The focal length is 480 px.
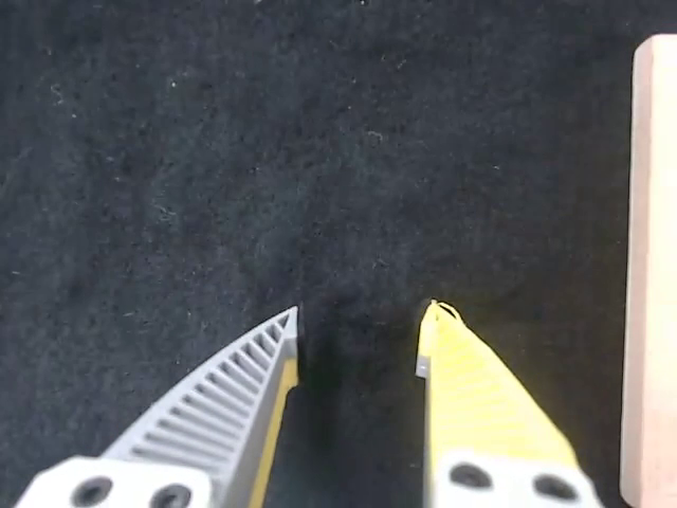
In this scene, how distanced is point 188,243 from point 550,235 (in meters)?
0.10

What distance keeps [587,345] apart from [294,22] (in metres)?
0.12

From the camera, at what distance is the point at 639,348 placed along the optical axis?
0.403 feet

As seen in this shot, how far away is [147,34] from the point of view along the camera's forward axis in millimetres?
135

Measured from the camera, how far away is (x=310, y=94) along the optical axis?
132 millimetres

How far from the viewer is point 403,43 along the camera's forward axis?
13.1 cm

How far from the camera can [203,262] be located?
0.13m

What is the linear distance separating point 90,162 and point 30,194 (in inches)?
0.75

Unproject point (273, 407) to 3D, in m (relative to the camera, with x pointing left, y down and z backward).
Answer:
(0.011, 0.033, -0.100)

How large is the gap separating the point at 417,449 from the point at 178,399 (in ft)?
0.22

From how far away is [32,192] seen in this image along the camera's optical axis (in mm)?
134

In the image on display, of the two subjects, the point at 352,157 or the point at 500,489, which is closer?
the point at 500,489

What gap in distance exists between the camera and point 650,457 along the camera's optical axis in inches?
4.76

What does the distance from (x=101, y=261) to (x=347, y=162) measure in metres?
0.07

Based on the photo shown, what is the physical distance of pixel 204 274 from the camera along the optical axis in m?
0.13

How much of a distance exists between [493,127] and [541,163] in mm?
16

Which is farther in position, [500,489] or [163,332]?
[163,332]

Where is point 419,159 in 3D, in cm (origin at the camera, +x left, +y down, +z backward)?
(-2.5, -2.4, -13.0)

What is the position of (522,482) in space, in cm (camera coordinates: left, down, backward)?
(-2.8, 3.4, -7.0)

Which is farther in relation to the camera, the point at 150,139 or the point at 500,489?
the point at 150,139

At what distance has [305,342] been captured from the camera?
128 mm
